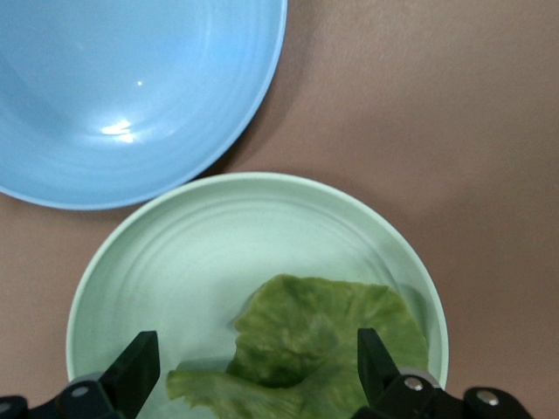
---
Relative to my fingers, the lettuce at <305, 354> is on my right.
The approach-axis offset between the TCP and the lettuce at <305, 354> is 2.3 centimeters.
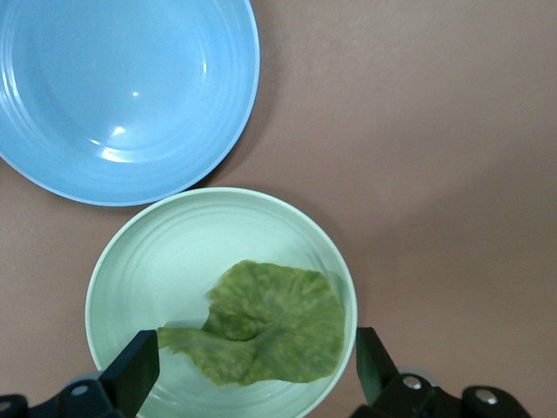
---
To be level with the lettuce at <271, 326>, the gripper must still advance 9.7 centimeters.
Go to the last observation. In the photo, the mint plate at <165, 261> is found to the left of the gripper.
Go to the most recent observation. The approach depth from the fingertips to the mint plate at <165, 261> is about 9.9 centimeters.
